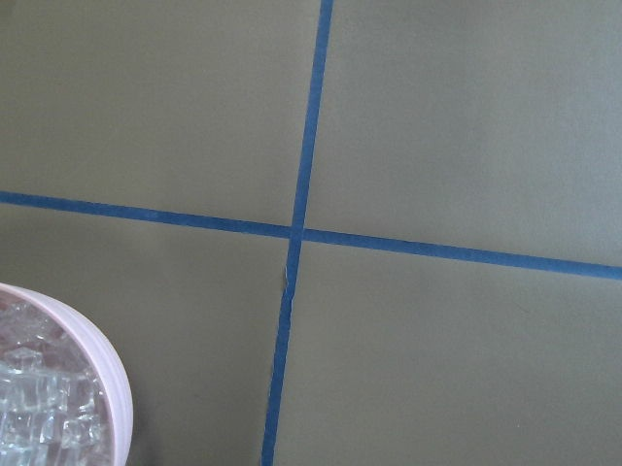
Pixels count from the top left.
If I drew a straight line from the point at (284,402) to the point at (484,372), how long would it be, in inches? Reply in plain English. Measured in 3D, the distance from the point at (284,402) to the point at (484,372) is 6.3 in.
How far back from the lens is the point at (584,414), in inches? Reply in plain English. In camera coordinates, the point at (584,414) has a depth of 13.7 in.
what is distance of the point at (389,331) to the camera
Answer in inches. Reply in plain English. Measured from the camera, the point at (389,331) is 14.1 in away.
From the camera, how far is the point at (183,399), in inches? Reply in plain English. The range from the camera to the point at (183,399) is 14.2 in.
